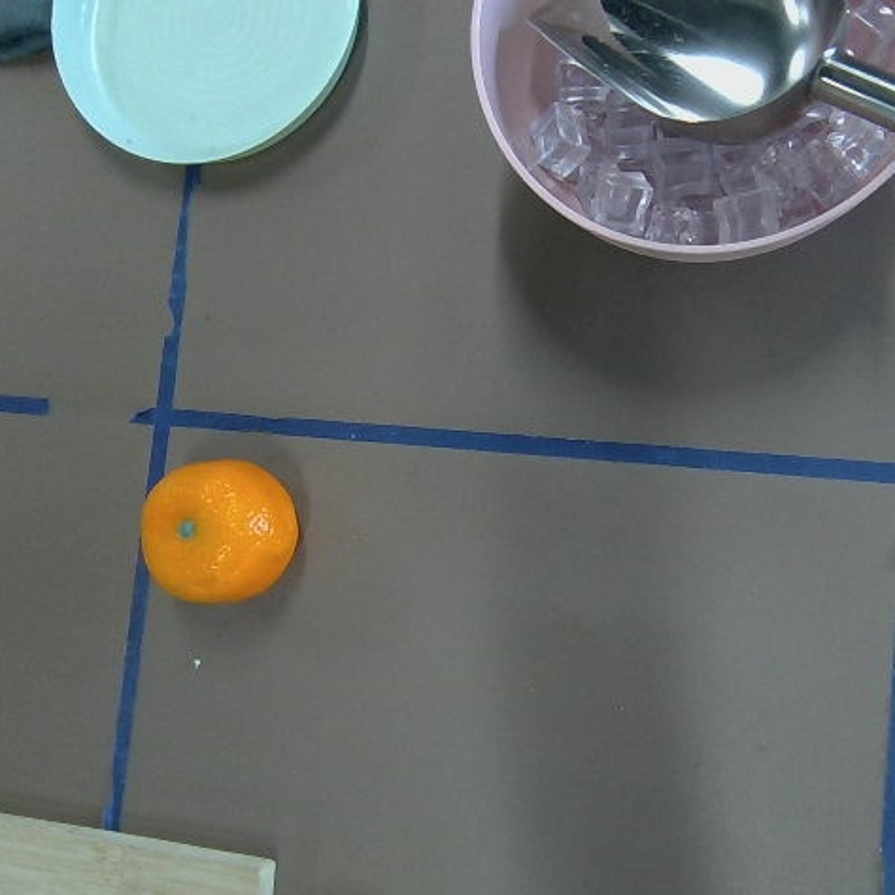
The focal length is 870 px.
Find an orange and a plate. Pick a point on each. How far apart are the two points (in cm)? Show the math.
Orange: pixel (218, 520), depth ≈ 42.2 cm
Plate: pixel (180, 80), depth ≈ 49.9 cm
Offset in the image plane ≈ 25.1 cm
Depth offset = 49.9 − 42.2 = 7.7 cm
Distance = √(offset in the image plane² + depth offset²) = √(25.1² + 7.7²) = 26.3 cm
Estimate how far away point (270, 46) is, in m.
0.491
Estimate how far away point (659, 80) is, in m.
0.370
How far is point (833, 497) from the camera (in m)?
0.427
